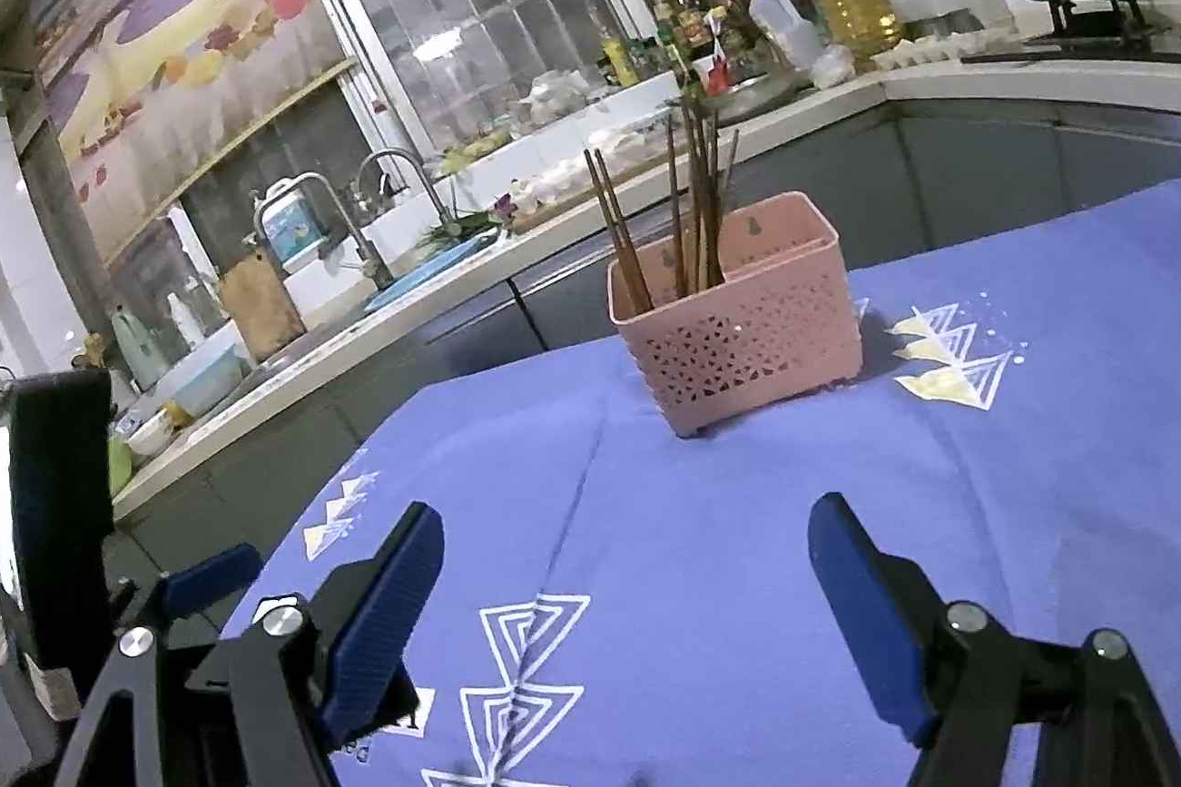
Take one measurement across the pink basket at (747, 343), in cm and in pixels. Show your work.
Actual size ≈ 15.5 cm
Edge pixels: (629, 351), (844, 276)
Size in pixels = √((844 − 629)² + (351 − 276)²) = 228 px
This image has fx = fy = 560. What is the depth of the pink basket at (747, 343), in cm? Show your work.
Depth = focal length × actual size ÷ size in pixels = 560 × 15.5 ÷ 228 = 38.1 cm
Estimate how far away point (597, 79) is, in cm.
130.9
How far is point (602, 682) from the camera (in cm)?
26.5
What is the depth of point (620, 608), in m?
0.304
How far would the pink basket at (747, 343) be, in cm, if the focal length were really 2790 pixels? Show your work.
Depth = focal length × actual size ÷ size in pixels = 2790 × 15.5 ÷ 228 = 189.7 cm
